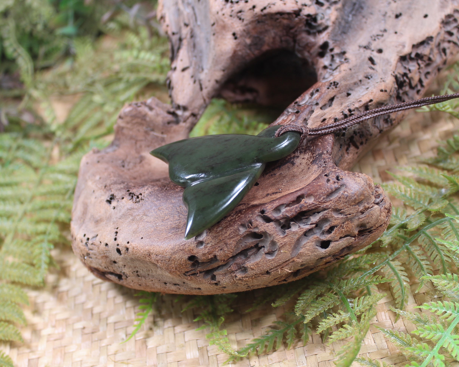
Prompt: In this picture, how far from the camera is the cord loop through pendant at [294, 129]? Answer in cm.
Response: Somewhere near 18.9 centimetres.

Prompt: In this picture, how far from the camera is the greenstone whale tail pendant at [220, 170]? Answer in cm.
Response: Somewhere near 18.7 centimetres.

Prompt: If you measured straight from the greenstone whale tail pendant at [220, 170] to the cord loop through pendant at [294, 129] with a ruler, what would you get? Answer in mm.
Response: It's about 29 millimetres.

